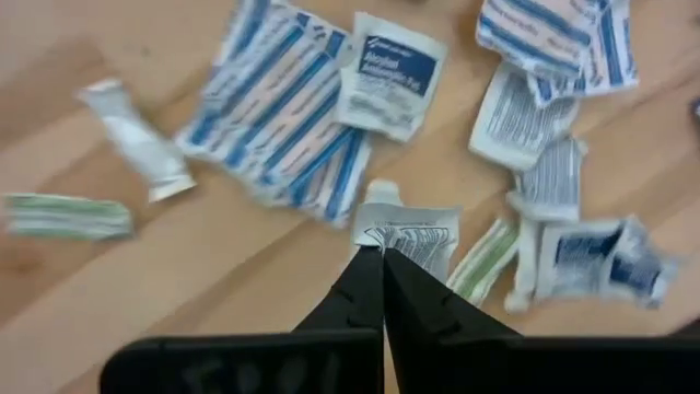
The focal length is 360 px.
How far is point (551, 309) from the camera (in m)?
0.203
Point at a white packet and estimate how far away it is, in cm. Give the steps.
Pixel: (151, 153)
Edges: (99, 82), (176, 193)
Apparent size = sqrt((176 - 99)**2 + (193 - 82)**2) = 135 px
Real size ~ 6.0 cm
Distance from the camera = focal length * real size / apparent size = 360 * 6.0 / 135 = 16.0 cm
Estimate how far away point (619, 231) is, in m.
0.183
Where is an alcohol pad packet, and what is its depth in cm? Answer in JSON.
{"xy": [516, 129], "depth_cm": 17.4}
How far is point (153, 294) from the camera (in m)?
0.185
